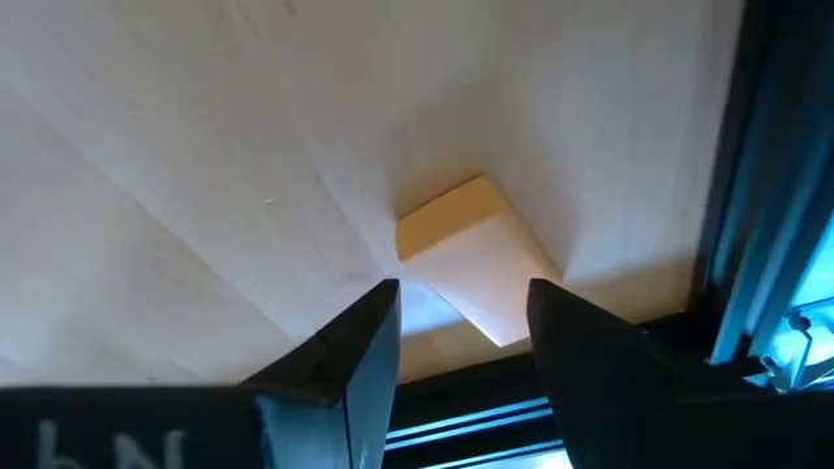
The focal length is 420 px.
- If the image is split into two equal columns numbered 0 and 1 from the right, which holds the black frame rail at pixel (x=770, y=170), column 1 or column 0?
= column 0
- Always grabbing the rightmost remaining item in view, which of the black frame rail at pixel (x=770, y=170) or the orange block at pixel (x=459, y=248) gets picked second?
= the orange block
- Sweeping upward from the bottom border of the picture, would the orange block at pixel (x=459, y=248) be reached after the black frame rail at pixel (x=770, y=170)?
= no
